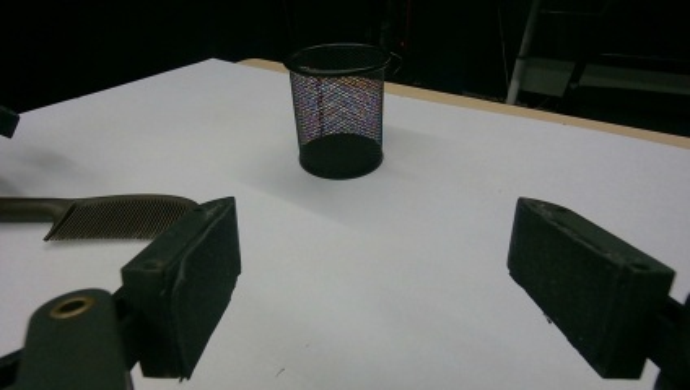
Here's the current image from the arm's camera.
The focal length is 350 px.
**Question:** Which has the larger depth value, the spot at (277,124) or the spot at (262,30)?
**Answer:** The spot at (262,30).

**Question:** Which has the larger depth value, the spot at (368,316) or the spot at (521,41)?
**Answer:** The spot at (521,41).

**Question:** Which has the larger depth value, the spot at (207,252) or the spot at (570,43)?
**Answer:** The spot at (570,43).

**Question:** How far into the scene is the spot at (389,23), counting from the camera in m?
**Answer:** 1.86 meters.

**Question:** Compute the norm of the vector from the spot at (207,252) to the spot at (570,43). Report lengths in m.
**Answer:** 1.72 meters.

